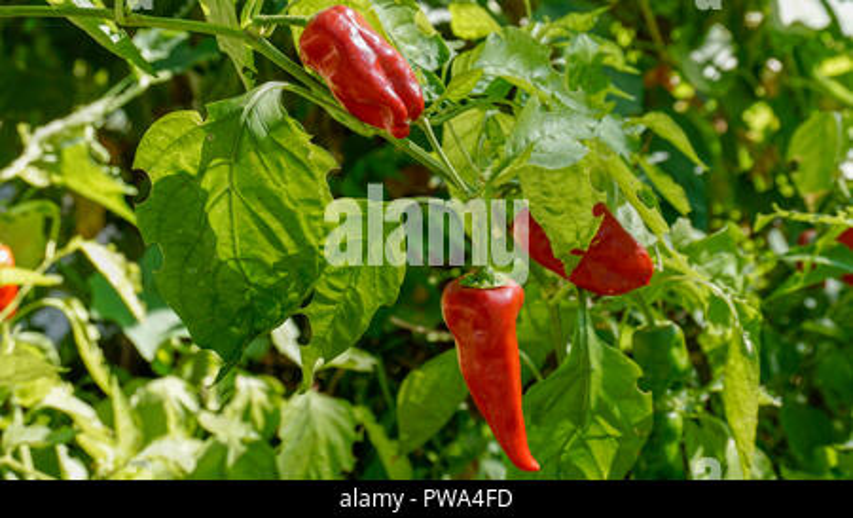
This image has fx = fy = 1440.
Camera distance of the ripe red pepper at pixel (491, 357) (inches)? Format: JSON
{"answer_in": 30.9}

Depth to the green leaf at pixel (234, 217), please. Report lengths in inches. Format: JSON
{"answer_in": 27.3}

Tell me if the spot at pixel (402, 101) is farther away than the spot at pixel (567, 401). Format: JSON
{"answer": false}

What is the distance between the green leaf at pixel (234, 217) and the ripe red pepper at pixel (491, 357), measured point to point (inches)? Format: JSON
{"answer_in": 6.8}

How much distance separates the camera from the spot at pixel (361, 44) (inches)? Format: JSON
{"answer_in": 27.0}

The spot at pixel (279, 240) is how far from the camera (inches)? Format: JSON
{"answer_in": 27.4}

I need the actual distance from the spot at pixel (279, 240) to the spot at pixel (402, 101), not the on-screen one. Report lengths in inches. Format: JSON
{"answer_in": 3.5}

